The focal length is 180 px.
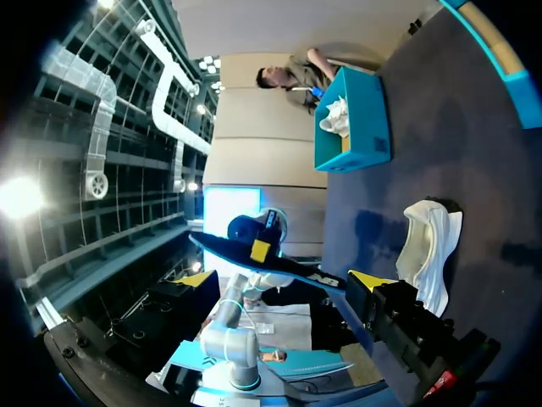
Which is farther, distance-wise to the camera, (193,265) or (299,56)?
(193,265)

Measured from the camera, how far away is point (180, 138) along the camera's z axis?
4286 mm

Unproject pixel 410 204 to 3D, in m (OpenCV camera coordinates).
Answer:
(0.317, -0.009, 0.362)

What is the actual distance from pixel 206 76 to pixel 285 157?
520.3 centimetres

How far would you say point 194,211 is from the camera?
6.01 m

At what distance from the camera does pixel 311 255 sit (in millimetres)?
2335

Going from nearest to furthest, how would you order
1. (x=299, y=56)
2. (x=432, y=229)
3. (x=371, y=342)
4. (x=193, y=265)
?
(x=432, y=229), (x=371, y=342), (x=299, y=56), (x=193, y=265)

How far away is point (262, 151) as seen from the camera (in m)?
2.13

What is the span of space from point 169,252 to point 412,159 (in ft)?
21.16

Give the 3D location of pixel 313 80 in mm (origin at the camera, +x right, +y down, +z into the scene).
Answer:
(250, -1044, 1164)

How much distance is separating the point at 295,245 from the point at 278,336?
4.468 ft

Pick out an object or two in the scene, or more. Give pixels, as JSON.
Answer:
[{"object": "insole", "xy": [229, 251]}]

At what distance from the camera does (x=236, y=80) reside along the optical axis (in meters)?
1.91

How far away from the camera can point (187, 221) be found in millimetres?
5852

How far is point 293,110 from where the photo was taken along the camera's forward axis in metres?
2.16

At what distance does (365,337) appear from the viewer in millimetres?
461

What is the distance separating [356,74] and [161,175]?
19.774 feet

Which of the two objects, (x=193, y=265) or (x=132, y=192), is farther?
(x=193, y=265)
